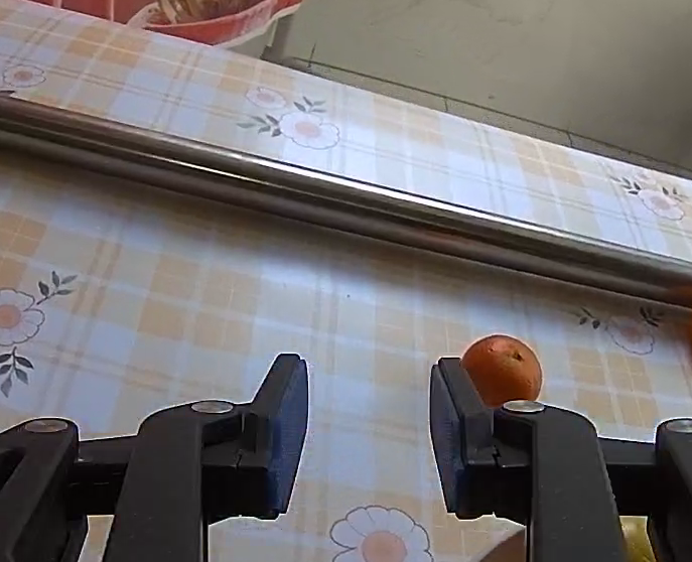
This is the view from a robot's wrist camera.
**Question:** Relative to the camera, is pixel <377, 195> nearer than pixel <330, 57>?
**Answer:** Yes.

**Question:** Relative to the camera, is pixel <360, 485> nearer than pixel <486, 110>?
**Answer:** Yes.

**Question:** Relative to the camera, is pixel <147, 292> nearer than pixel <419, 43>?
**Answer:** Yes.

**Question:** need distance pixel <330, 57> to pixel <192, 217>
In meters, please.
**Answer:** 1.178 metres.

